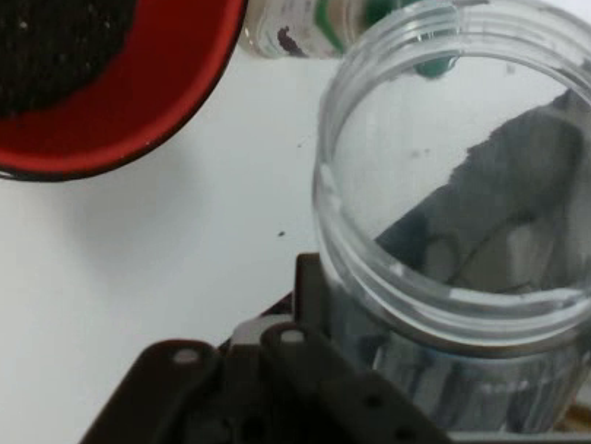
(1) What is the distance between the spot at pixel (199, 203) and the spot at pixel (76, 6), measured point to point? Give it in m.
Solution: 0.117 metres
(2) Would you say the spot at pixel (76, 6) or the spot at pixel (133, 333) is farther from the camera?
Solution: The spot at pixel (133, 333)
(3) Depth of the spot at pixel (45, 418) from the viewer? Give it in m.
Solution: 0.365 metres
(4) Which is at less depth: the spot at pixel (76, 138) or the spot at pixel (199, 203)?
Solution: The spot at pixel (76, 138)
